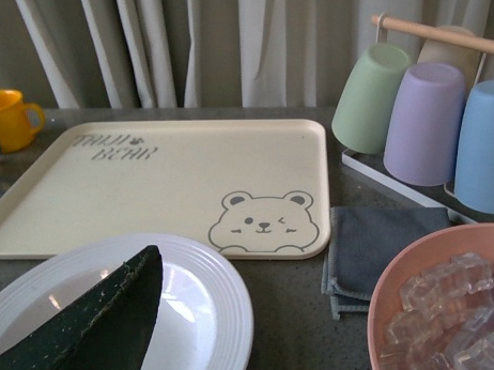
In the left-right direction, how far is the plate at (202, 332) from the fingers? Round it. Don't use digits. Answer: Left: nine centimetres.
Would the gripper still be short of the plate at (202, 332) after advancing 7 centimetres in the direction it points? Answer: Yes.
